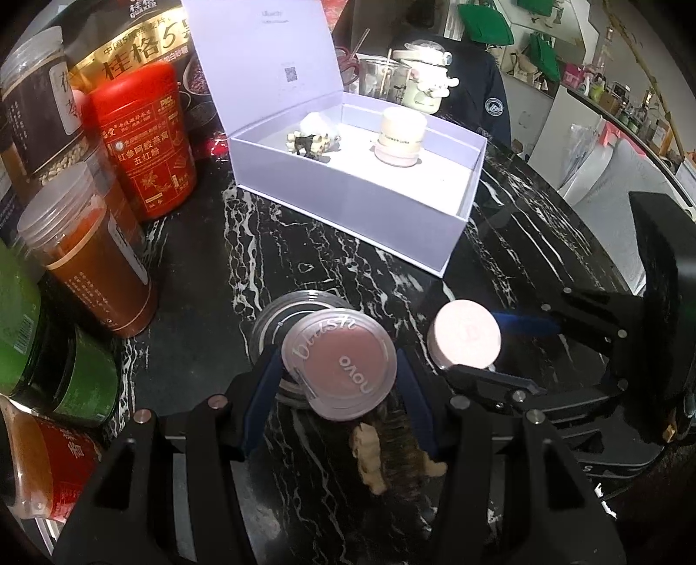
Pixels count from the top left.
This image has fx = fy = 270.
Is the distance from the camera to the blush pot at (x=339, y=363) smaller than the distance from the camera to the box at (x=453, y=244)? Yes
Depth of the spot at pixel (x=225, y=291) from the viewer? 18.6 cm
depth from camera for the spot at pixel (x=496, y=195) 29.8 cm
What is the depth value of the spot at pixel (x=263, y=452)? 12.5 cm
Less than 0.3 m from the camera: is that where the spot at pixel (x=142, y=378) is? Yes
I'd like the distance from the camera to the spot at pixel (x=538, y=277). 21.8 cm
